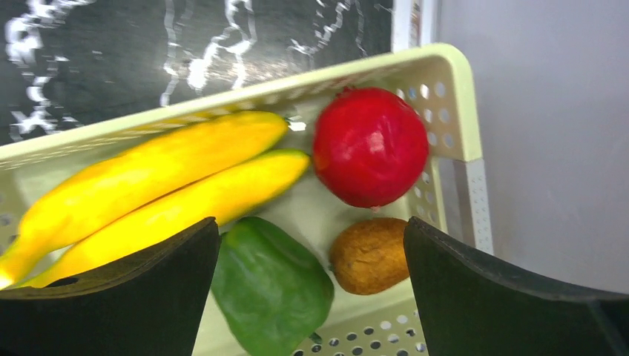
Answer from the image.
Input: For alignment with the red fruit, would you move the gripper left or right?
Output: right
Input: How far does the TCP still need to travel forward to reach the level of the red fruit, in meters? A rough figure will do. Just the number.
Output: 0.05
